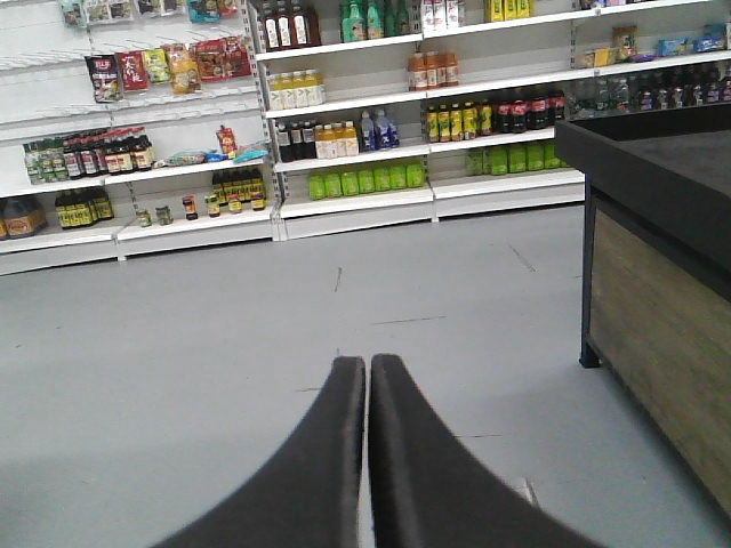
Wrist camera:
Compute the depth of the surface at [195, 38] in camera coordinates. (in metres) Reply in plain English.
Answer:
The camera depth at the surface at [195, 38] is 3.28 m.
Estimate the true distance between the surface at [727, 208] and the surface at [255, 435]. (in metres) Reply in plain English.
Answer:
The surface at [727, 208] and the surface at [255, 435] sit about 1.29 m from each other.
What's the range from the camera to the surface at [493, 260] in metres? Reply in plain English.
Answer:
The surface at [493, 260] appears at a camera distance of 2.63 m.
